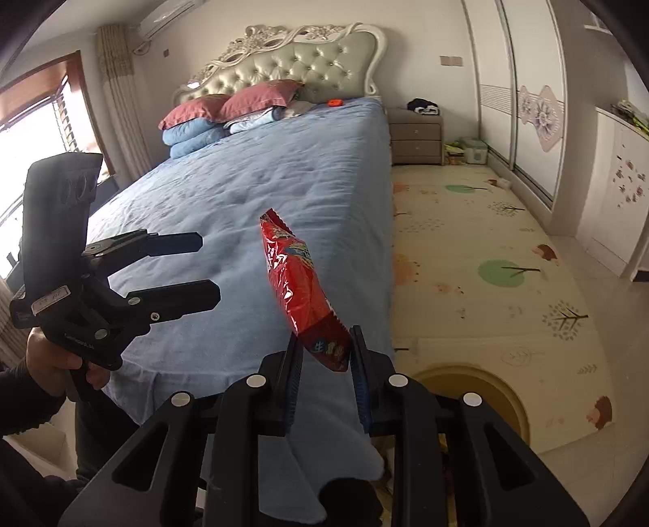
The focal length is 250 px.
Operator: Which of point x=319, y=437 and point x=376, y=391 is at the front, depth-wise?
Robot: point x=376, y=391
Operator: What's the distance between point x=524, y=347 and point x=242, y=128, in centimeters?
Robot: 202.8
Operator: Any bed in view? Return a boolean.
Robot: True
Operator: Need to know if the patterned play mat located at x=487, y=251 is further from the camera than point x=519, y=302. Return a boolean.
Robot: True
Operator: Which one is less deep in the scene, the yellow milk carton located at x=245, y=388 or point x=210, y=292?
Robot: Can't see any yellow milk carton.
